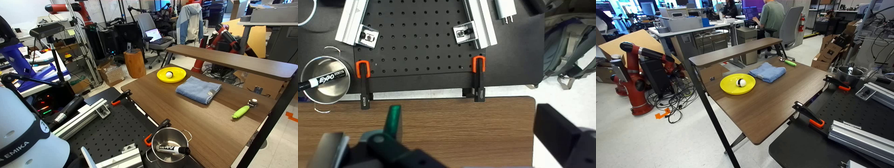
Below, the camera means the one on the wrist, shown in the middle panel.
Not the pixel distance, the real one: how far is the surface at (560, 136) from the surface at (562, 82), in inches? around 56.9 in
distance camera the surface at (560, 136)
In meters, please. around 0.137 m
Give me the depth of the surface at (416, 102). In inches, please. around 24.3 in
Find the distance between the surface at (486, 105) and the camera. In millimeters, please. around 654 mm
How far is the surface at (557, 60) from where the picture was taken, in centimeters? around 104.9 cm
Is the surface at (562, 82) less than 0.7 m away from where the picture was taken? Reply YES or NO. NO
